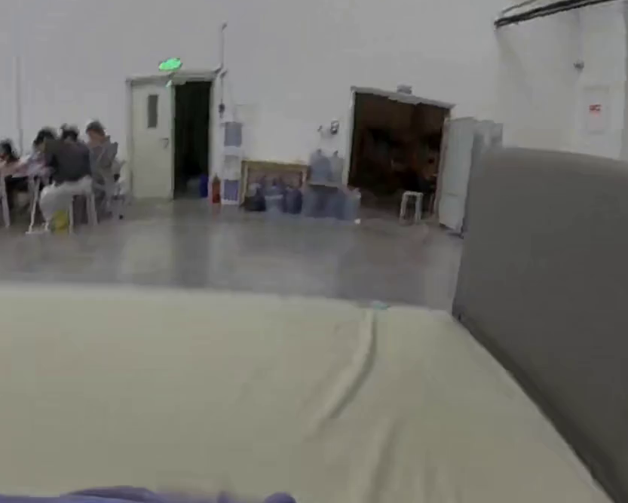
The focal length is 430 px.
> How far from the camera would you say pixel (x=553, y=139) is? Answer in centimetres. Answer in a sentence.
Pixel (x=553, y=139) has a depth from the camera of 718 cm.
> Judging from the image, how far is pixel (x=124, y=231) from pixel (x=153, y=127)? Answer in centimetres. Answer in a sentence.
The actual distance between pixel (x=124, y=231) and pixel (x=153, y=127) is close to 277 cm.
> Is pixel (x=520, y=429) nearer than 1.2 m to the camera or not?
yes
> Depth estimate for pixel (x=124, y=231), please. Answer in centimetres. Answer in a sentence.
From where the picture was taken, pixel (x=124, y=231) is about 447 cm away.
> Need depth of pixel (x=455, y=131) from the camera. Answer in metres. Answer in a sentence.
From where the picture was taken, pixel (x=455, y=131) is about 6.52 m away.
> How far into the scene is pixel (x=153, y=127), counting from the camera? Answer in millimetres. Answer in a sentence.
Relative to the camera, pixel (x=153, y=127) sits at a depth of 6532 mm.
